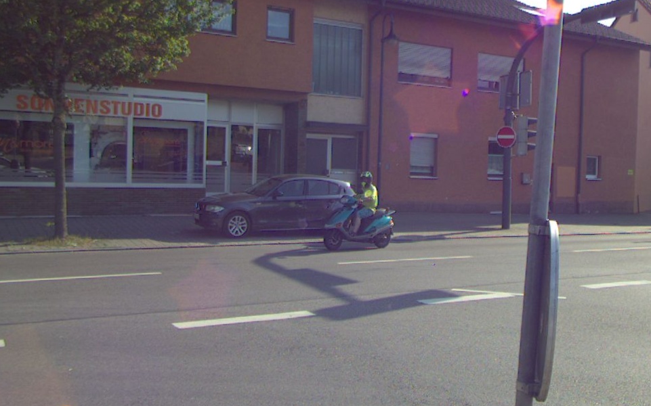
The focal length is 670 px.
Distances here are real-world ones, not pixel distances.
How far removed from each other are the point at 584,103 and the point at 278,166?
13504 millimetres

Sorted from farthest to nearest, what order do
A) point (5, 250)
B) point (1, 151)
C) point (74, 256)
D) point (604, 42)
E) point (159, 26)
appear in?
1. point (604, 42)
2. point (1, 151)
3. point (159, 26)
4. point (5, 250)
5. point (74, 256)

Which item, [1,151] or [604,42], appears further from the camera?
[604,42]

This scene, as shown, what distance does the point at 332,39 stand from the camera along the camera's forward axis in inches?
859

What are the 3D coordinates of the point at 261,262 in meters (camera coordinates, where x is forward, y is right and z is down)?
(10.80, -1.03, 0.92)

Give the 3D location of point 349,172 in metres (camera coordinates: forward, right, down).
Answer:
(22.46, 0.82, -0.99)

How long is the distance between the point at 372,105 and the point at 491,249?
10.0 meters

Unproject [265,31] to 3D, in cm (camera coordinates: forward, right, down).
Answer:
(2040, -183, -508)

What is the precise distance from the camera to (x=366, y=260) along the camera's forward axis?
11.4 meters

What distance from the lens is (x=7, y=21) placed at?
1288cm

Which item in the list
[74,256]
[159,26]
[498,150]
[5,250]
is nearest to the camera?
[74,256]

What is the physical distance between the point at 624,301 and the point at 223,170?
14.9m

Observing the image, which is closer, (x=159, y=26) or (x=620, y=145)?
(x=159, y=26)

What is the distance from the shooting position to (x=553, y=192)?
26.4 metres

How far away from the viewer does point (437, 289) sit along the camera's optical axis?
8666 mm

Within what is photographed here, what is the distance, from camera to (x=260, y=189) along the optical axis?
1567 centimetres

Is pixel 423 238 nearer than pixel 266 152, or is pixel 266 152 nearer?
pixel 423 238

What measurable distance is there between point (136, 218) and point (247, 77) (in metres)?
5.45

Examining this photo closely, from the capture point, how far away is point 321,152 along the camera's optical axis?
21864mm

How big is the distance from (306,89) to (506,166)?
8785 mm

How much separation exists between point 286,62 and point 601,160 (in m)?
14.9

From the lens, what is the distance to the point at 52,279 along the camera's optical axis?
9.00 meters

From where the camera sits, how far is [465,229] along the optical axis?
1780 cm
